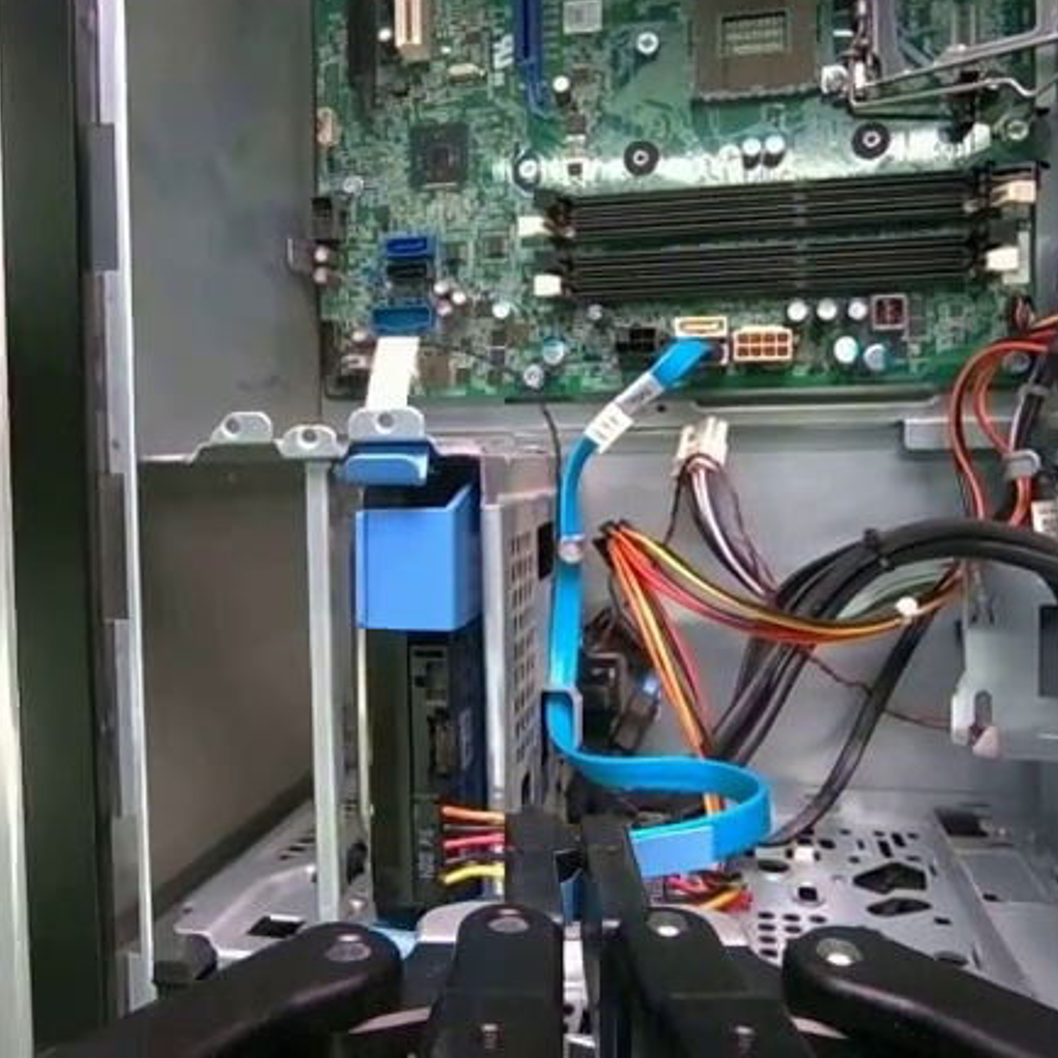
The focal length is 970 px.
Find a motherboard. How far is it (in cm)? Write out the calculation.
Location: (627, 120)
Opposite edges: (318, 145), (1034, 145)
Span in pixels = 1034 − 318 = 716 px
Real span ≈ 24.3 cm
Depth = focal length × real span ÷ span in pixels = 970 × 24.3 ÷ 716 = 32.9 cm
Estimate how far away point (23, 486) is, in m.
0.210
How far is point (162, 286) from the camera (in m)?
0.273
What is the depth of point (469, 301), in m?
0.343
